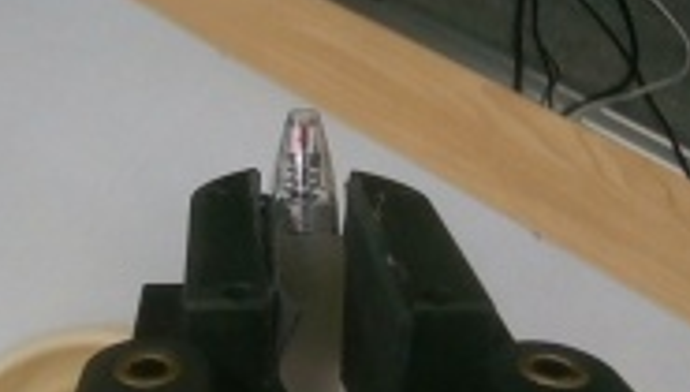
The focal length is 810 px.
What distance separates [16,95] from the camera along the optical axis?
434 millimetres

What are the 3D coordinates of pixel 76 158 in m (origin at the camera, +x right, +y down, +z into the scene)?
(-0.139, -0.019, 0.404)

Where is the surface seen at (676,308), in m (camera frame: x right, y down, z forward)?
(0.148, 0.051, 0.392)

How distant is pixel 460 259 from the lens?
0.085m

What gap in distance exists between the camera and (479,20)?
150.3 centimetres

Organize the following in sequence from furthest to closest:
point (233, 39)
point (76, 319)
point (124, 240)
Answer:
1. point (233, 39)
2. point (124, 240)
3. point (76, 319)

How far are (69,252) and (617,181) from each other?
279 millimetres

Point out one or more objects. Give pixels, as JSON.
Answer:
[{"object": "clear plastic pen", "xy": [296, 315]}]

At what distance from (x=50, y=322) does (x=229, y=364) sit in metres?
0.293

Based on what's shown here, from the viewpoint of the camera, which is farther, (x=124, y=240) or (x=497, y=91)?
(x=497, y=91)

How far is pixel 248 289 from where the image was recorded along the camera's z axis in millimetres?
78

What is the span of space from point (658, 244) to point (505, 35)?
1114 mm

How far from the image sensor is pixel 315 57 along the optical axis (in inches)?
19.46

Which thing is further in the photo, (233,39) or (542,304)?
(233,39)

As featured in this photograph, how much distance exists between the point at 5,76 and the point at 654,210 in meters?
0.354

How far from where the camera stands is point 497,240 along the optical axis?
0.385 meters

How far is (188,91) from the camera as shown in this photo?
1.449ft

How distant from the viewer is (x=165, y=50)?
463 mm
